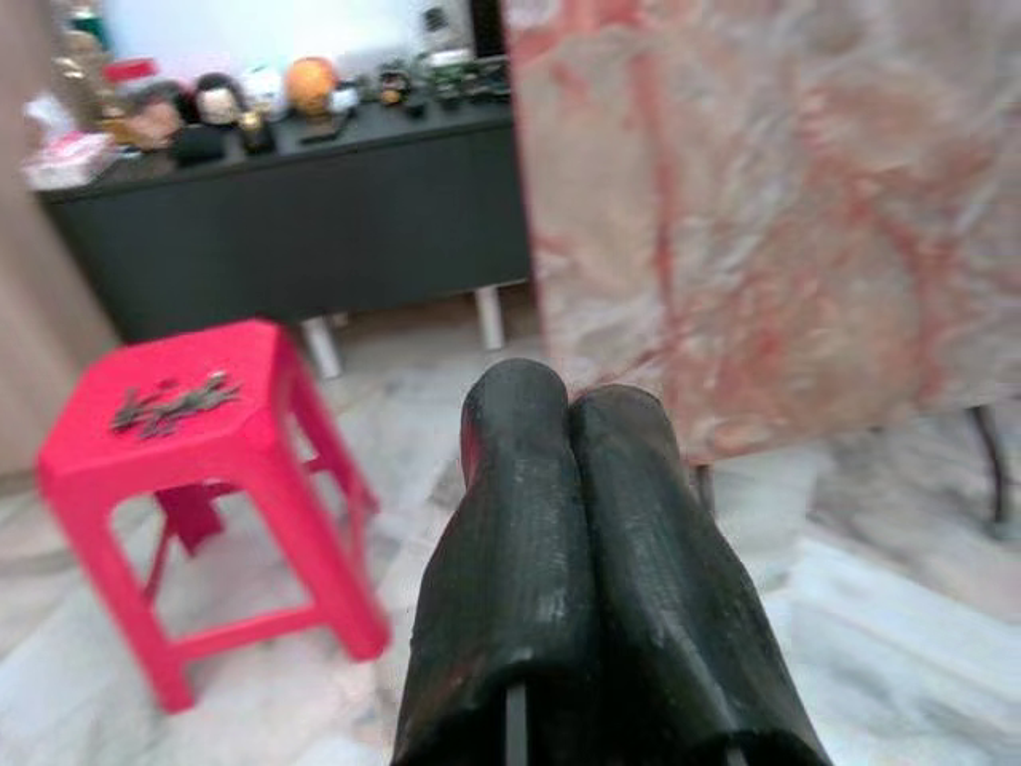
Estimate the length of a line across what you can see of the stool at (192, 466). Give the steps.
Real span ≈ 44.6 cm
Endpoints: (128, 346), (282, 633)
Span in the image = √((282 − 128)² + (633 − 346)²) = 326 px
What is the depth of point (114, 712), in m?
0.922
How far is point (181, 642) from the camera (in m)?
0.842
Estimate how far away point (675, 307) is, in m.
0.718
